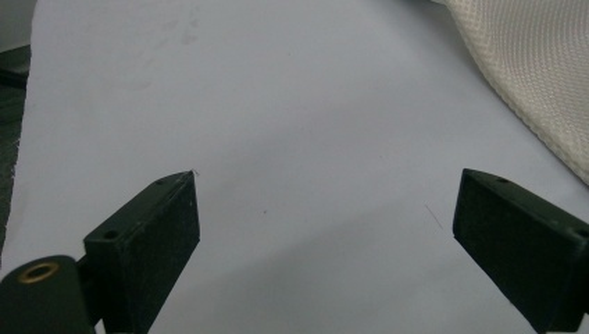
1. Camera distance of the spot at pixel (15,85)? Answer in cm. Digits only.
102.0
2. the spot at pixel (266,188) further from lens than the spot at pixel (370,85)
Nope.
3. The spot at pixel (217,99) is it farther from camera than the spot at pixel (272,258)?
Yep.
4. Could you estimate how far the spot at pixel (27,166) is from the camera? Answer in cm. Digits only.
18.1
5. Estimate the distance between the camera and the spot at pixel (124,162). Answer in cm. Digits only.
17.6
